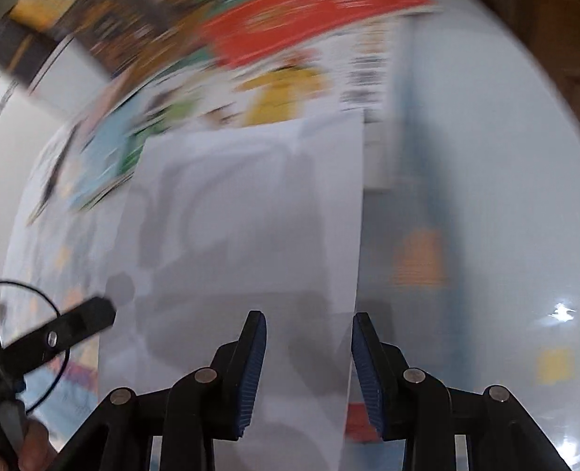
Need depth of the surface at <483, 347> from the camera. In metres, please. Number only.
0.128
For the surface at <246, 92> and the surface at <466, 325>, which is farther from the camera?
surface at <246, 92>
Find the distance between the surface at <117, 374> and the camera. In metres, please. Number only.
0.146
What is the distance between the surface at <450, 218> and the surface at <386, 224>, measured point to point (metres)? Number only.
0.042
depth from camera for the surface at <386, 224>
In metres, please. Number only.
0.174
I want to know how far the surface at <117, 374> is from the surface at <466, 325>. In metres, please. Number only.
0.214
